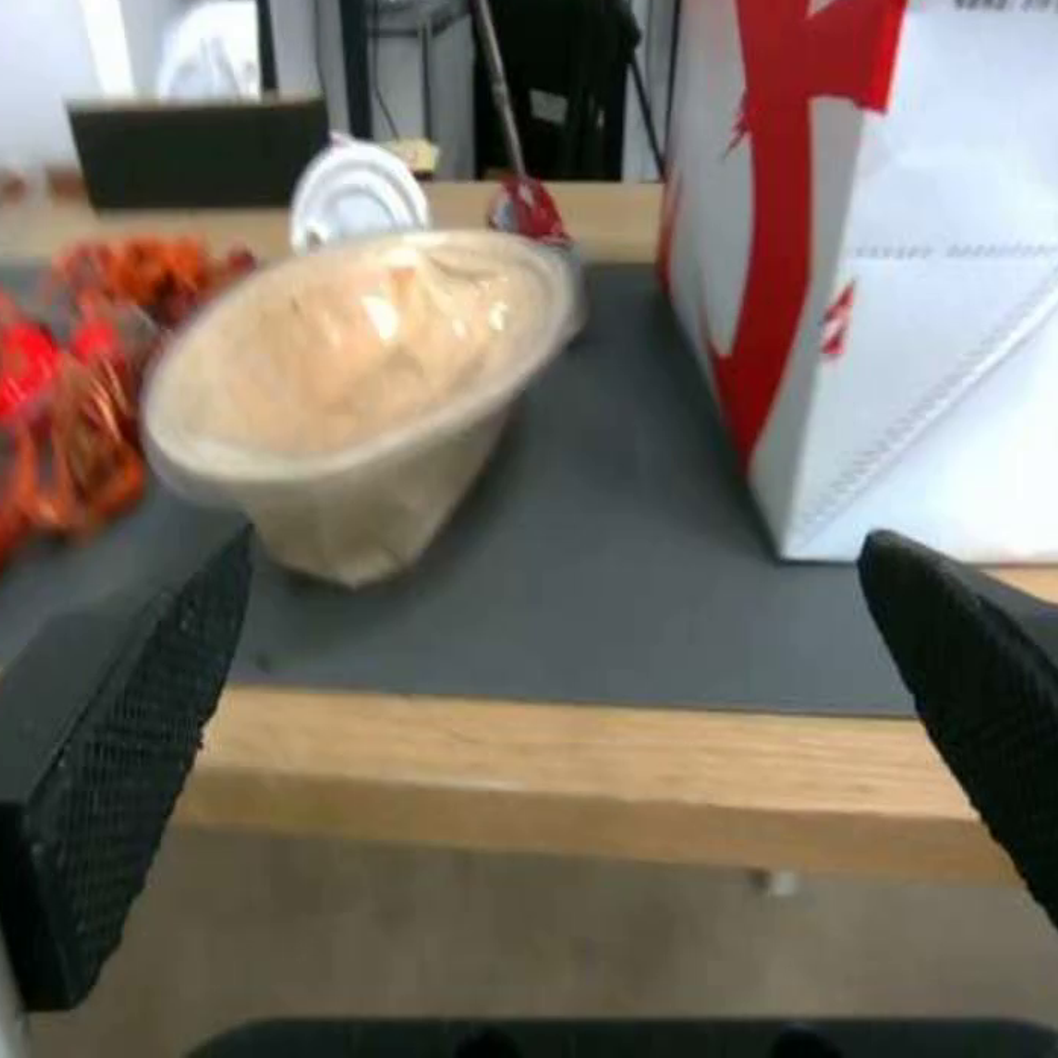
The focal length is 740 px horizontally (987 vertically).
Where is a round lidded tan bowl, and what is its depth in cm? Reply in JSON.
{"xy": [351, 381], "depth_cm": 35.0}
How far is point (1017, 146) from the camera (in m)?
0.235
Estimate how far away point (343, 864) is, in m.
1.128
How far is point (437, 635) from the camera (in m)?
0.274
